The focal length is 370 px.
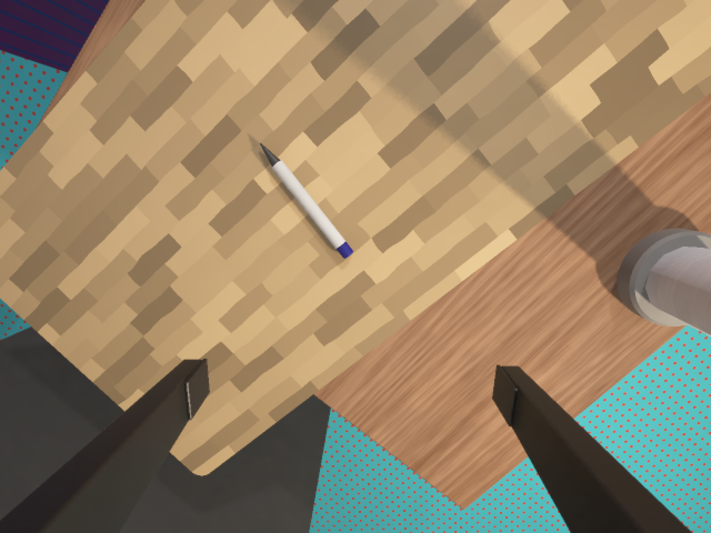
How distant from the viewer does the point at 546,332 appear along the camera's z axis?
0.369 metres

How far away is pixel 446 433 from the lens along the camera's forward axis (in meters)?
0.402

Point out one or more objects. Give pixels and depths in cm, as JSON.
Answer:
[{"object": "marker", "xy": [308, 203], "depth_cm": 33.6}]

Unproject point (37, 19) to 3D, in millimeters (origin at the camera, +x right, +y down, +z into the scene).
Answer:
(-487, -378, 564)

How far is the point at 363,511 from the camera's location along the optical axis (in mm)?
1344

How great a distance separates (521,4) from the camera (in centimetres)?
30.1

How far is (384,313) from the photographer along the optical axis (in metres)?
0.371

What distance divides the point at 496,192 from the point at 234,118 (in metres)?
0.246

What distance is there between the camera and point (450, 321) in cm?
37.0

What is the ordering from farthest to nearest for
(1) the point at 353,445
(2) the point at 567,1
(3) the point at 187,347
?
(1) the point at 353,445
(3) the point at 187,347
(2) the point at 567,1

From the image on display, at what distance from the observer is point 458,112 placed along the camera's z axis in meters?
0.323

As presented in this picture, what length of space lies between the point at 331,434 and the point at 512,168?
117.4cm

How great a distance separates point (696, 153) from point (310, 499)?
819mm

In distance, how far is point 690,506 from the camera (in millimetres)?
1279

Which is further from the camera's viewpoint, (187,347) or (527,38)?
(187,347)

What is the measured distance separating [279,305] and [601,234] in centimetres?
31.6

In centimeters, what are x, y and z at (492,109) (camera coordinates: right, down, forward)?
(11.9, -13.7, 32.1)

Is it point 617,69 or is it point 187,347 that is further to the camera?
point 187,347
